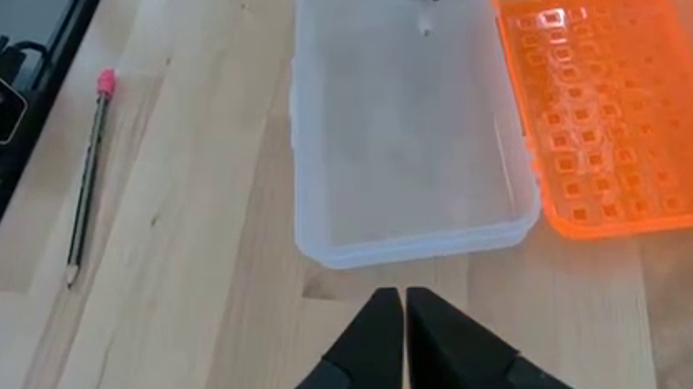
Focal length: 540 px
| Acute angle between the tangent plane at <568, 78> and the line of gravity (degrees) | 89 |
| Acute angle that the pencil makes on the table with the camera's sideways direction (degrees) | 89 |
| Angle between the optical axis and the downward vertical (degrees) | 32 |
